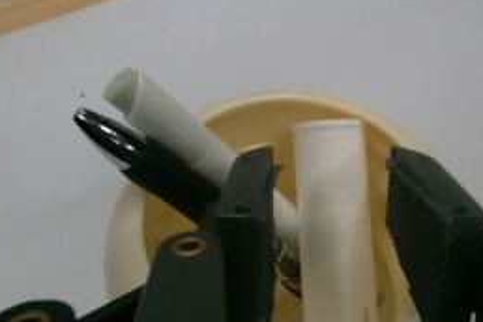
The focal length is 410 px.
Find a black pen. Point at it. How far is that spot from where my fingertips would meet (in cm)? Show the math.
Where the fingertips would meet: pixel (323, 184), depth ≈ 11.4 cm
Black pen: pixel (148, 163), depth ≈ 10.2 cm
Forward = object depth − fingertip depth = 10.2 − 11.4 = -1.2 cm
Right of the fingertips ≈ -4.5 cm
Down from the fingertips ≈ -0.6 cm
Total distance = √(forward² + right² + down²) = √((-1.2)² + (-4.5)² + (-0.6)²) = 4.7 cm
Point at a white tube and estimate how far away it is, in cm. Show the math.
Position in the image: (334, 216)
Opposite edges: (300, 239), (370, 235)
Span in the image = √((370 − 300)² + (239 − 235)²) = 70 px
True span ≈ 2.1 cm
Distance = focal length × true span / span in the image = 410 × 2.1 / 70 = 12.3 cm
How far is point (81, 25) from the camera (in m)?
0.313
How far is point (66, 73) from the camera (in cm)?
28.0
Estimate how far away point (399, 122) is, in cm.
26.2
